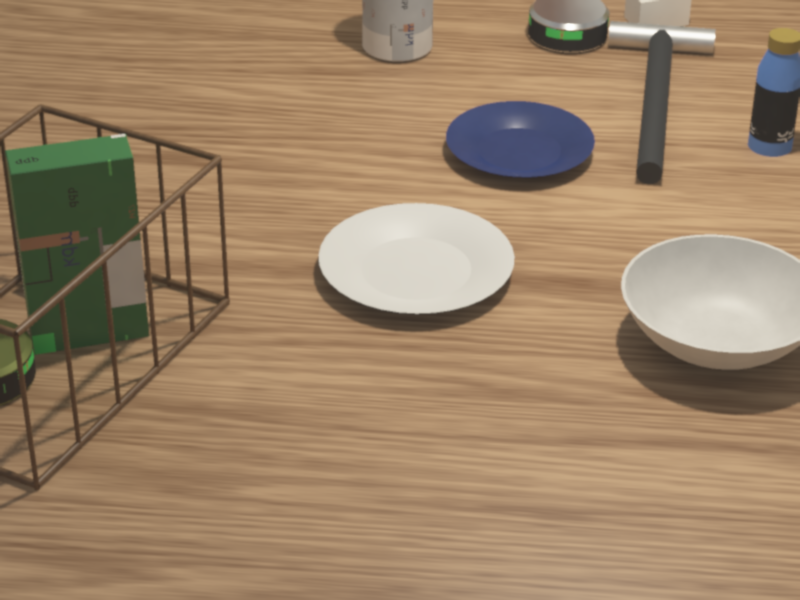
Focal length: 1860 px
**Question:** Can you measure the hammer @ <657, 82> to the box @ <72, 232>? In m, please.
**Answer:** ~0.67 m

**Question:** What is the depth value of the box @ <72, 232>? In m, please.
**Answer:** ~1.47 m

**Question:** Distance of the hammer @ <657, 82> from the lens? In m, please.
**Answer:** ~1.86 m

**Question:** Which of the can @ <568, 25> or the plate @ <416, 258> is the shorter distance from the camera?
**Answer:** the plate

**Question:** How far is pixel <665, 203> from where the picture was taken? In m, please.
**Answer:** ~1.73 m

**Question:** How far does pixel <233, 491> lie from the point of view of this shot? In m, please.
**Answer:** ~1.40 m

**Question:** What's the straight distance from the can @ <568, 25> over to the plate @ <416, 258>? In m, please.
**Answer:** ~0.42 m

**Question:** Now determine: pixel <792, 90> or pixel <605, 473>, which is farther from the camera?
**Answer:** pixel <792, 90>

